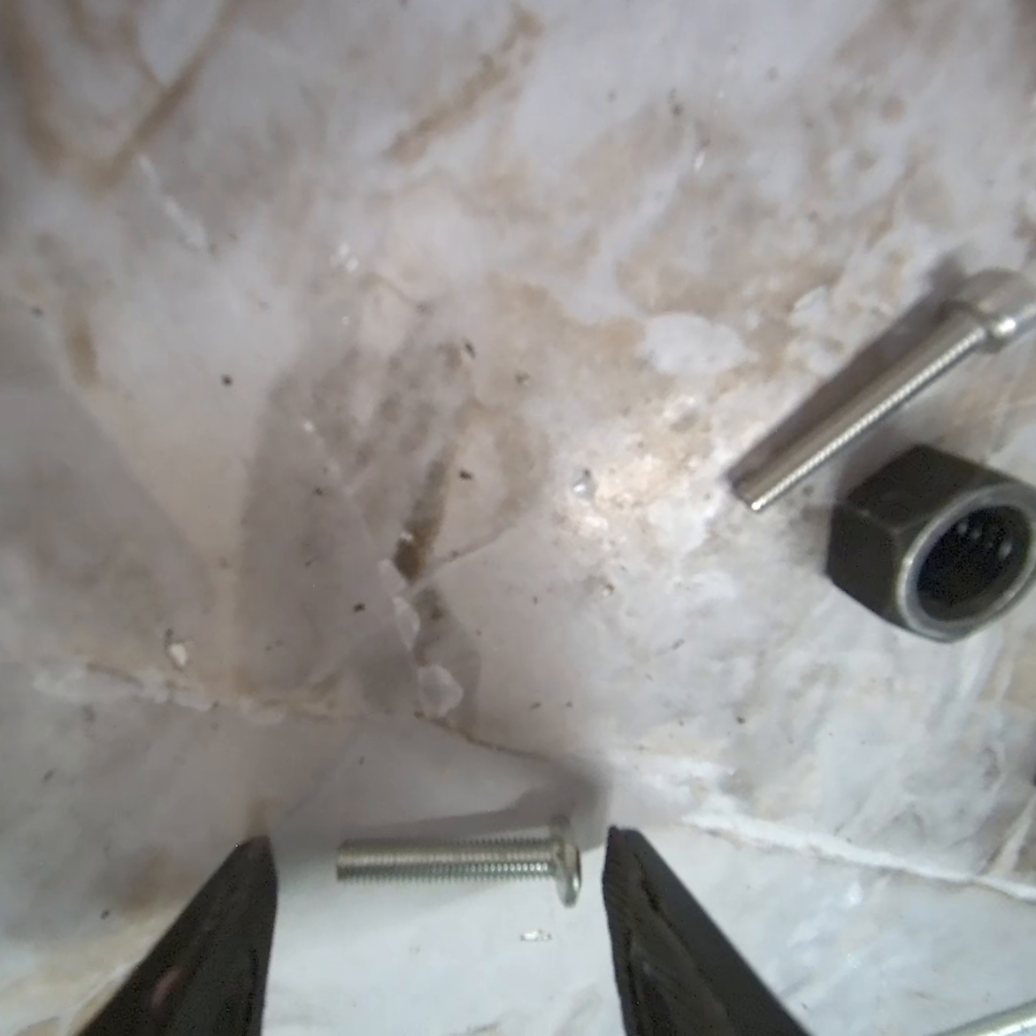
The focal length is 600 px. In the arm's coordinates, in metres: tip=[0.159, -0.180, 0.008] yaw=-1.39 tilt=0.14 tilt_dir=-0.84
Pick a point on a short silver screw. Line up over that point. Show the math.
Short silver screw: pixel (457, 865)
Where the gripper would land: (432, 862)
Gap right in the picture ≈ 0.004 m
Gap up in the picture ≈ -0.001 m
Picture right, in the arm's axes = (cos(yaw), sin(yaw)) = (cos(-1.39), sin(-1.39)) = (0.180, -0.984)
Picture up, in the arm's axes = (-sin(yaw), cos(yaw)) = (0.984, 0.180)
Move = gap right · picture right + gap up · picture up = 0.004 · (0.180, -0.984) + (-0.001) · (0.984, 0.180) = (0.000, -0.004) m
Goal = tip + move = (0.159, -0.180) + (0.000, -0.004) = (0.159, -0.184) m
Distance to move = √(0.000² + (-0.004)²) = 0.004 m
Lined up before the move (within 0.02 m)? 0.004 < 0.02, so yes
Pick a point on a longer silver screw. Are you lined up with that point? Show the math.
Longer silver screw: pixel (891, 387)
Where the gripper would land: (432, 862)
Gap right in the picture ≈ 0.055 m
Gap up in the picture ≈ 0.070 m
Picture right, in the arm's axes = (cos(yaw), sin(yaw)) = (cos(-1.39), sin(-1.39)) = (0.180, -0.984)
Picture up, in the arm's axes = (-sin(yaw), cos(yaw)) = (0.984, 0.180)
Move = gap right · picture right + gap up · picture up = 0.055 · (0.180, -0.984) + 0.070 · (0.984, 0.180) = (0.079, -0.042) m
Goal = tip + move = (0.159, -0.180) + (0.079, -0.042) = (0.238, -0.222) m
Distance to move = √(0.079² + (-0.042)²) = 0.089 m
Lined up (within 0.02 m)? 0.089 ≥ 0.02, so no
